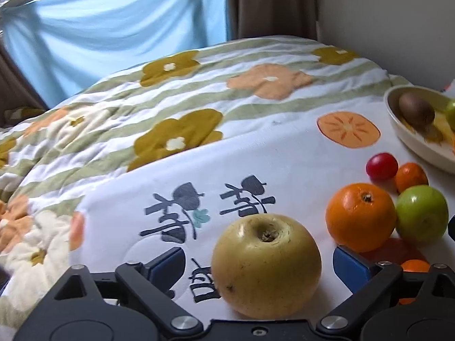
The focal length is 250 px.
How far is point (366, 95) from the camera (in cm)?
72.5
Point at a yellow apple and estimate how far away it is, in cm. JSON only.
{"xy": [266, 259], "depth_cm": 13.9}
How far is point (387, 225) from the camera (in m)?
0.181
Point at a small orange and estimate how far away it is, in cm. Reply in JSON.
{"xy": [361, 213], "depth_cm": 17.8}
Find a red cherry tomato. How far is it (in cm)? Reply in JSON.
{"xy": [382, 167], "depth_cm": 24.0}
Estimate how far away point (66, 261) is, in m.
0.394
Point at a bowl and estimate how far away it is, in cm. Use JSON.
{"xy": [440, 155], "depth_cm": 22.6}
